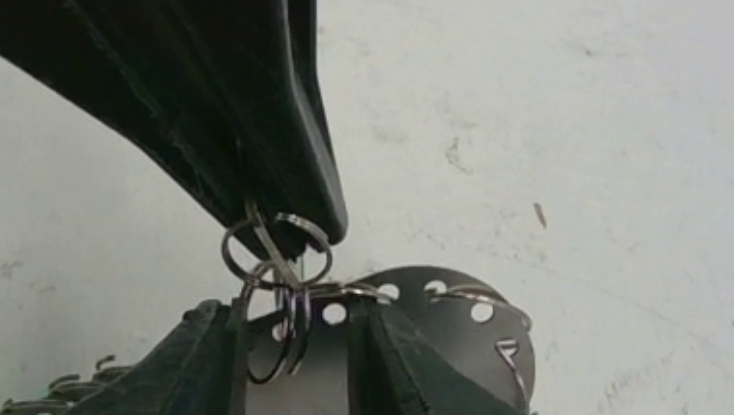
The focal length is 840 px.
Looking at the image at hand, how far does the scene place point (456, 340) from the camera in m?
0.155

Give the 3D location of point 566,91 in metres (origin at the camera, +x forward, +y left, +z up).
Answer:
(0.401, -0.093, 0.054)

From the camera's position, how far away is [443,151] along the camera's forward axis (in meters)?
0.347

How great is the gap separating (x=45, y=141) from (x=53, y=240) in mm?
41

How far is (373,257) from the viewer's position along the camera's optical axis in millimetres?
299

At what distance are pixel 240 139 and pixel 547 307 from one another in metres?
0.218

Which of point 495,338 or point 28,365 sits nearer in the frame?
point 495,338

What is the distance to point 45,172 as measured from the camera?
27.4cm

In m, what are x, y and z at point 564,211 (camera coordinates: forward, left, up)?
(0.349, -0.080, -0.002)

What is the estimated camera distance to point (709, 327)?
0.336 metres

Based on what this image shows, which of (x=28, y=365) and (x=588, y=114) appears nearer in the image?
(x=28, y=365)

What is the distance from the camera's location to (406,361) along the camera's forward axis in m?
0.109

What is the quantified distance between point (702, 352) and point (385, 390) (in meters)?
0.257

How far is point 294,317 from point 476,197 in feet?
0.658

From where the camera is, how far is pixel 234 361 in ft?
0.426

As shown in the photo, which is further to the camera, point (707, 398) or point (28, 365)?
point (707, 398)

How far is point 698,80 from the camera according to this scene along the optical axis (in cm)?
44.6
